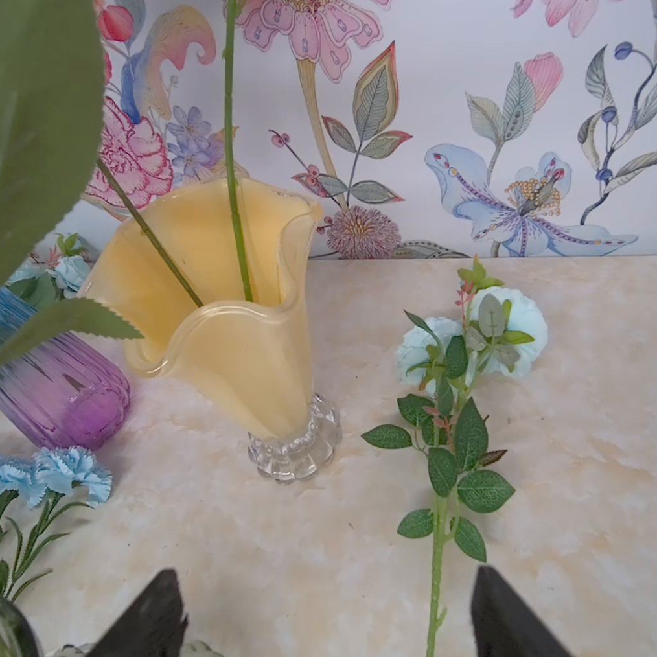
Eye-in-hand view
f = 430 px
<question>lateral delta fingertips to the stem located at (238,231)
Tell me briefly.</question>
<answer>Roughly 6.2 centimeters left.</answer>
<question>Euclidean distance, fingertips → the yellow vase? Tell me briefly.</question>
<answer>approx 15.7 centimeters</answer>
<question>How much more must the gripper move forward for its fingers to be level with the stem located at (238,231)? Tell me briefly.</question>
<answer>Around 23.7 centimeters to go.</answer>
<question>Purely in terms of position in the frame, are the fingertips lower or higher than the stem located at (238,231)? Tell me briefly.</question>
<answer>The fingertips are lower in the frame.</answer>
